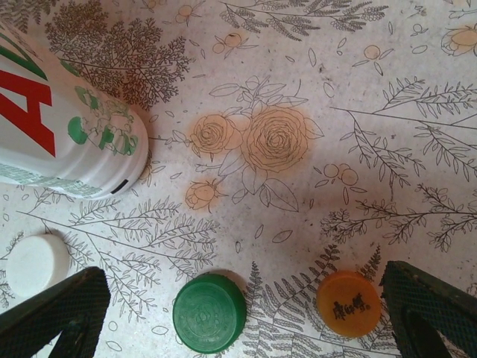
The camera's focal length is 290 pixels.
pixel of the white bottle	<71, 142>
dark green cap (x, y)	<209, 312>
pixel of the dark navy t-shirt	Not in this picture
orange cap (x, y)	<349, 303>
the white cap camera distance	18.6 cm
